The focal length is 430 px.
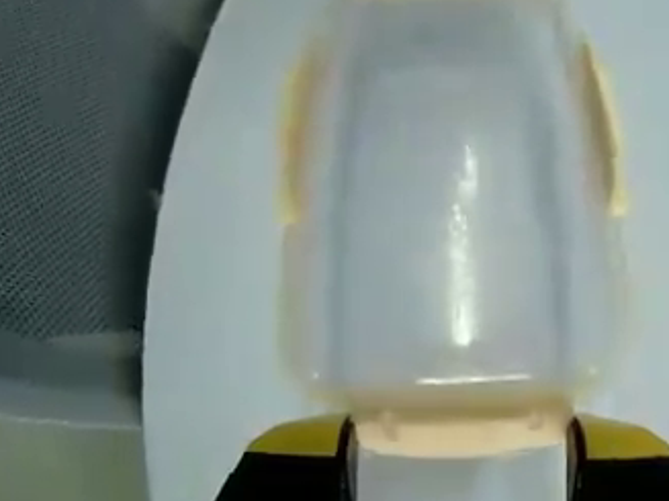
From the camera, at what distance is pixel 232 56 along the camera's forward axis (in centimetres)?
27.3

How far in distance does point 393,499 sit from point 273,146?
0.631 ft

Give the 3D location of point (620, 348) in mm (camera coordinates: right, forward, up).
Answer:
(129, 165, -48)

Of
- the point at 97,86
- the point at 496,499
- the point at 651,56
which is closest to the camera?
the point at 496,499

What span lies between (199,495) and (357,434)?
5.35 inches

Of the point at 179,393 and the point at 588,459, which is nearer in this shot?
the point at 588,459

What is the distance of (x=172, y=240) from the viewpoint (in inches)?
9.49

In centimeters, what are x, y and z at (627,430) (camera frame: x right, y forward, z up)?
(6.6, 8.0, -4.5)

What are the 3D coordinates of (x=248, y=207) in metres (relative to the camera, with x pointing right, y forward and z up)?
(-0.047, 0.233, 0.022)

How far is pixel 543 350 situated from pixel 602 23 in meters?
0.215

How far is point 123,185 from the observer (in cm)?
26.8

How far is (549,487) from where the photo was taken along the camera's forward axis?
15.7 cm

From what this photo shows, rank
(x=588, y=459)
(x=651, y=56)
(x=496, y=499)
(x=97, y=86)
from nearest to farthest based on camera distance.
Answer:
1. (x=588, y=459)
2. (x=496, y=499)
3. (x=651, y=56)
4. (x=97, y=86)

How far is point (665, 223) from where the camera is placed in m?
0.173

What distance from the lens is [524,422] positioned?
107 mm

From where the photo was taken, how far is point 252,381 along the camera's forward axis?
0.675 feet

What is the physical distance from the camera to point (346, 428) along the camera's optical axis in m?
0.106

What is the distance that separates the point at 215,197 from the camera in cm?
24.1

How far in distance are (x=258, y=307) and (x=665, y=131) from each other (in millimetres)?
243

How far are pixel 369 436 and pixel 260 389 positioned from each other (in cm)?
9.6

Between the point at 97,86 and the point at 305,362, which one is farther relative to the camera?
the point at 97,86

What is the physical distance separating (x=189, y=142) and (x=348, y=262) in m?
0.136

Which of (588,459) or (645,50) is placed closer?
(588,459)
